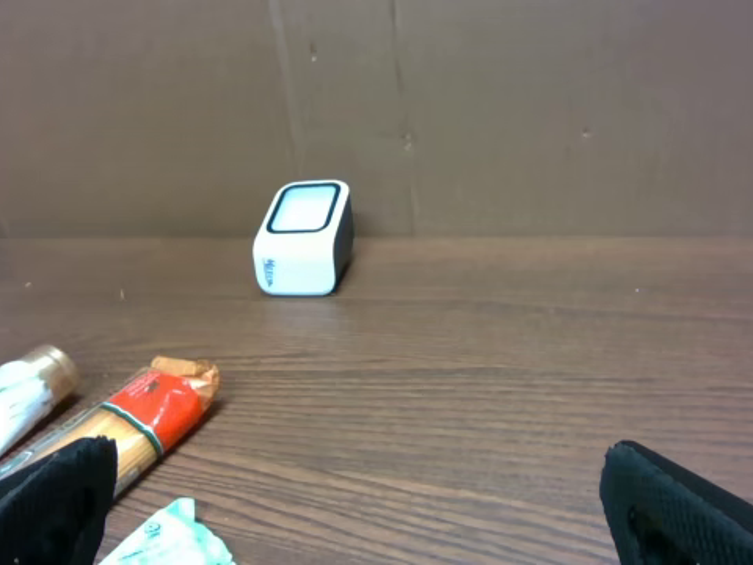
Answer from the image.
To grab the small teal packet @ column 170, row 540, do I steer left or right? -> left
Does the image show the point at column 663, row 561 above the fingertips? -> no
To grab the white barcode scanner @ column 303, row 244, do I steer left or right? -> left
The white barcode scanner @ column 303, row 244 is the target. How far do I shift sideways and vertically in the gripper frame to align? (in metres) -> left 0.057 m, down 0.111 m
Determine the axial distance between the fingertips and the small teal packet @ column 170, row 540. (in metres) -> about 0.111 m
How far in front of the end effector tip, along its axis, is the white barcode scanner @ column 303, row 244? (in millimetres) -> about 416 mm
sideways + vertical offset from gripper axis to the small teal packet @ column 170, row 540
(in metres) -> left 0.098 m, down 0.162 m
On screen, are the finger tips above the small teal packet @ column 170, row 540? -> yes
